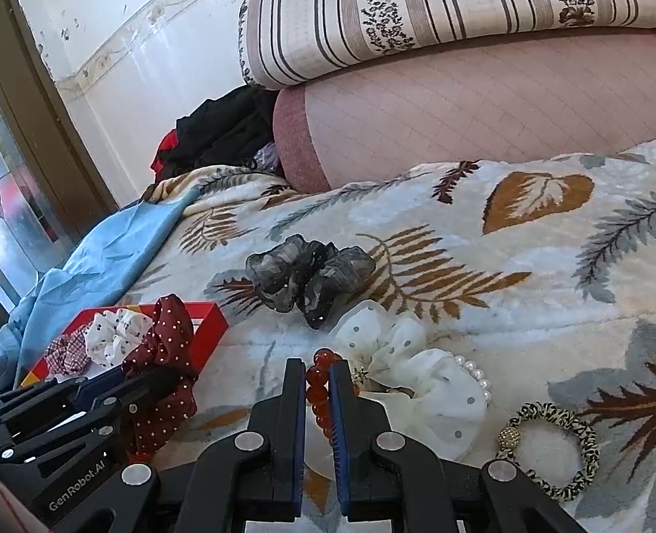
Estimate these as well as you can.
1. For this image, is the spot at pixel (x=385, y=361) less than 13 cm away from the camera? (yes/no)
no
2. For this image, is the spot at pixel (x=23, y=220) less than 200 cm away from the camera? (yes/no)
yes
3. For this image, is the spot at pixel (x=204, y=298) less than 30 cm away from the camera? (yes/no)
no
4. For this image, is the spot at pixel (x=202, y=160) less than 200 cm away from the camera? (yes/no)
yes
